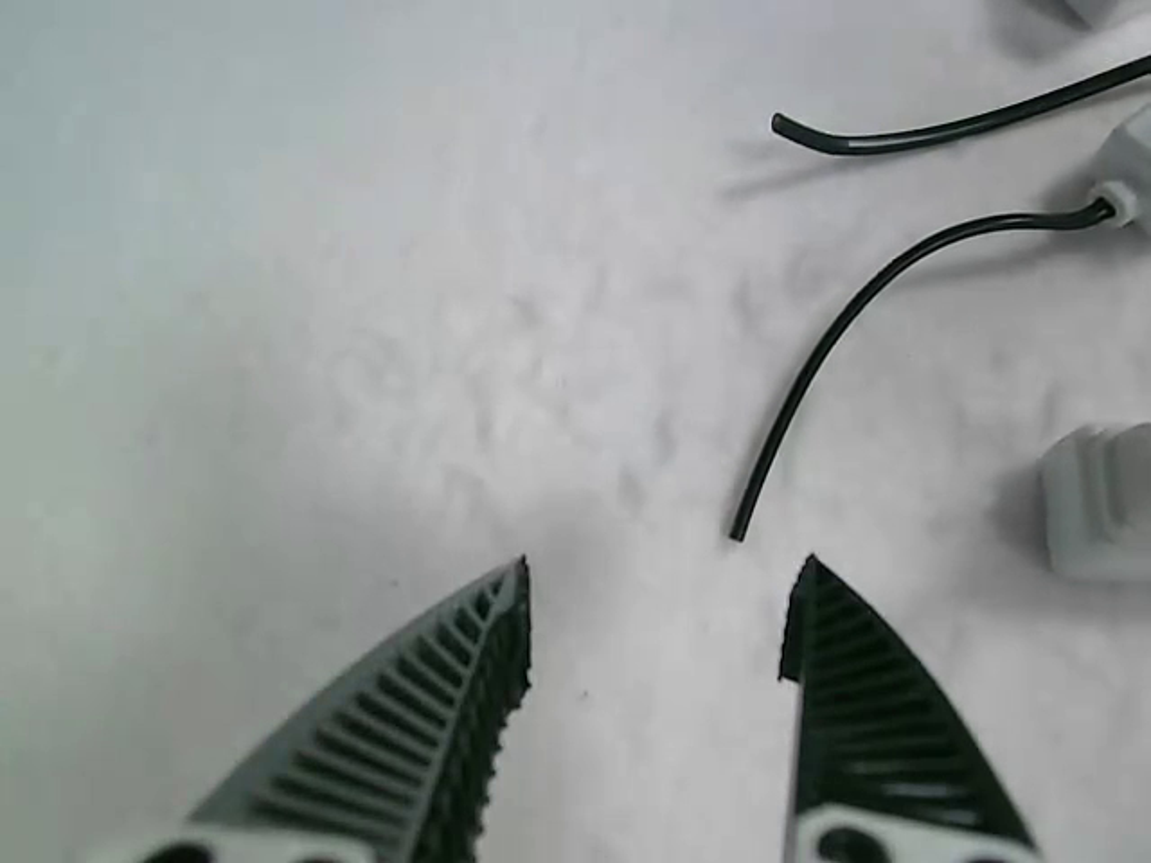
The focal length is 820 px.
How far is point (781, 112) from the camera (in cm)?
19.9
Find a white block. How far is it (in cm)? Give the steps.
Pixel: (1094, 506)
Edge pixels: (1095, 427), (1095, 579)
Apparent span = 579 - 427 = 152 px
Real span: about 2.9 cm
Distance from the camera = focal length * real span / apparent span = 820 * 2.9 / 152 = 15.6 cm
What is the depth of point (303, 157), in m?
0.213
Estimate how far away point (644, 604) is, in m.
0.167
